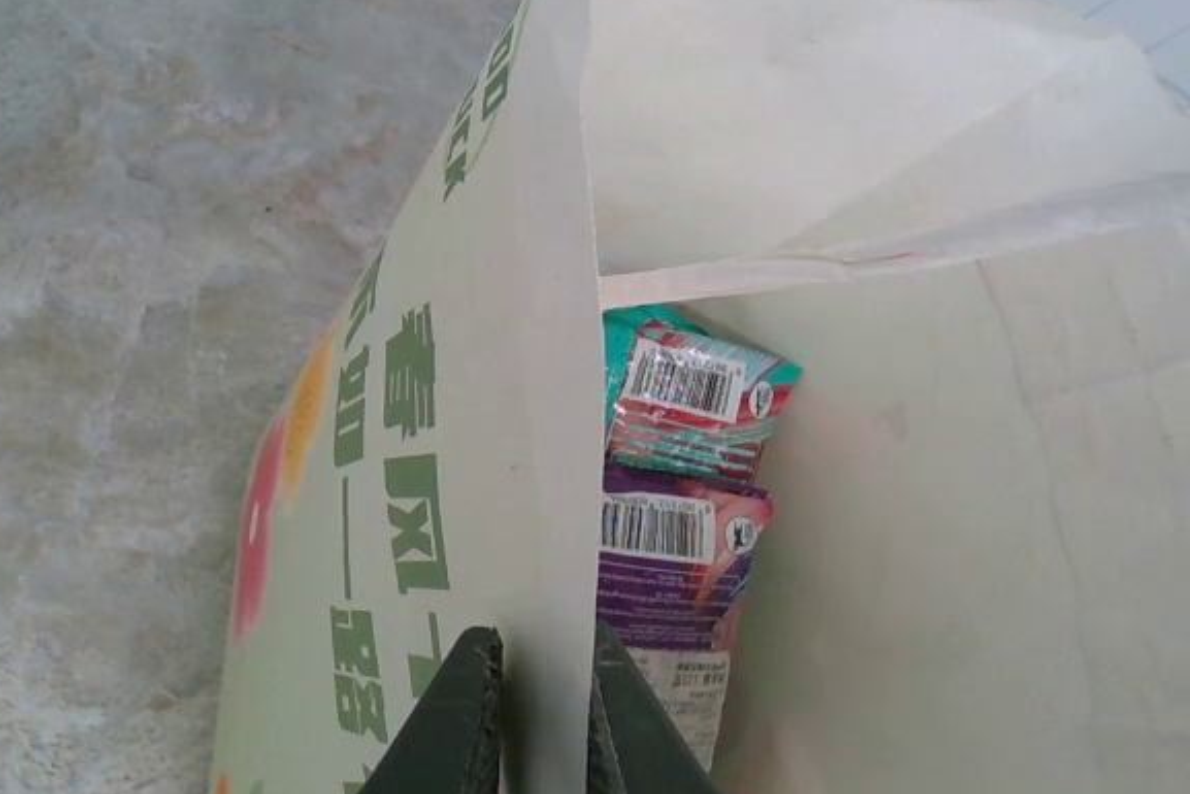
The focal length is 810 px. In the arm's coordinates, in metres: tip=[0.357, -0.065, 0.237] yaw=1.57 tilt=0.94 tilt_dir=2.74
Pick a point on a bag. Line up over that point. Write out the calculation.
Bag: at (491, 405)
Spot straight below the gripper: (234, 685)
Offset right in the image ≈ -0.008 m, ignoring height (the point only appears right of the landing spot because of the viewpoint)
Offset up in the image ≈ 0.029 m
Image right, in the arm's axes = (cos(yaw), sin(yaw)) = (cos(1.57), sin(1.57)) = (0.001, 1.000)
Image up, in the arm's axes = (-sin(yaw), cos(yaw)) = (-1.000, 0.001)
Move = offset right * image right + offset up * image up = -0.008 * (0.001, 1.000) + 0.029 * (-1.000, 0.001) = (-0.029, -0.008) m
New position = tip + move = (0.357, -0.065) + (-0.029, -0.008) = (0.328, -0.073) m
Length of the move = sqrt((-0.029)^2 + (-0.008)^2) = 0.030 m
Lined up before the move (within 0.02 m)? 0.030 >= 0.02, so no
